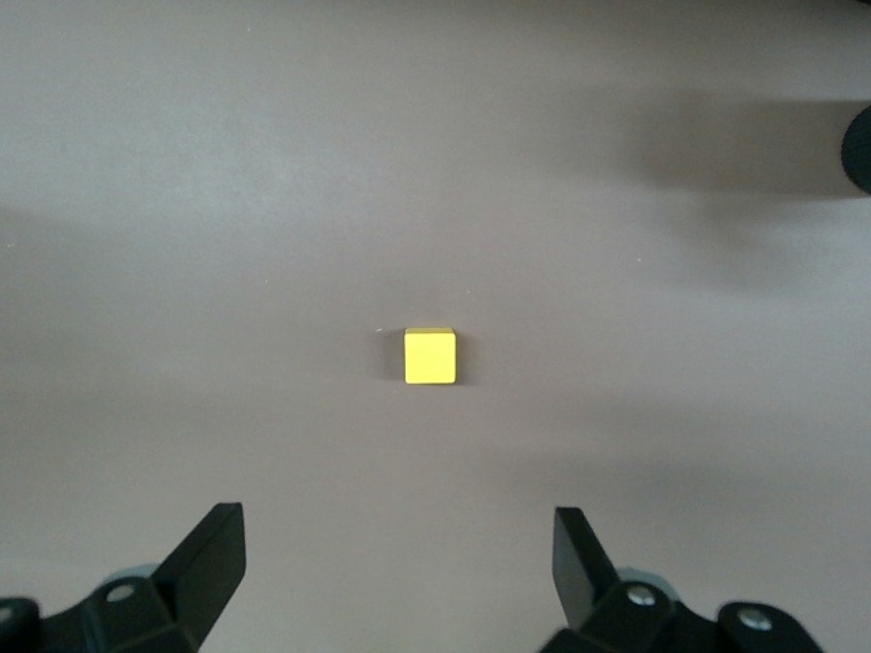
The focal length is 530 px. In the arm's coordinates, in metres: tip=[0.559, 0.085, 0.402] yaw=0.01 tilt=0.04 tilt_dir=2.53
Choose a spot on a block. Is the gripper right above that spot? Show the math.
Block: at (432, 355)
Going straight down, the gripper lands at: (435, 355)
Gap right in the image ≈ -0.004 m
Gap up in the image ≈ 0.000 m
Image right, in the arm's axes = (cos(yaw), sin(yaw)) = (cos(0.01), sin(0.01)) = (1.000, 0.010)
Image up, in the arm's axes = (-sin(yaw), cos(yaw)) = (-0.010, 1.000)
Move = gap right * image right + gap up * image up = -0.004 * (1.000, 0.010) + 0.000 * (-0.010, 1.000) = (-0.004, 0.000) m
Goal = tip + move = (0.559, 0.085) + (-0.004, 0.000) = (0.555, 0.085) m
Distance to move = sqrt((-0.004)^2 + 0.000^2) = 0.004 m
Lined up (within 0.02 m)? 0.004 < 0.02, so yes
